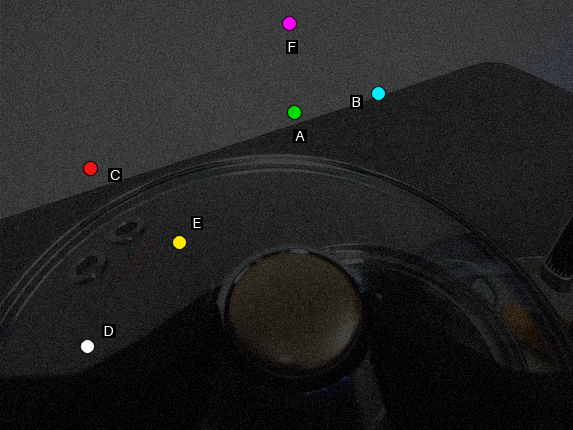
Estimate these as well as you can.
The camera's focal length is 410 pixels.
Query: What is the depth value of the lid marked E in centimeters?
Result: 18.4 cm
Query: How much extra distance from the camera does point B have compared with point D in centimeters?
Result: 74.8 cm
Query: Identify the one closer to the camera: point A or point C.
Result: point C
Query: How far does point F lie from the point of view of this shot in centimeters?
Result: 72.4 cm
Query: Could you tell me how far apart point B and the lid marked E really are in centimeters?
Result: 80.3 cm
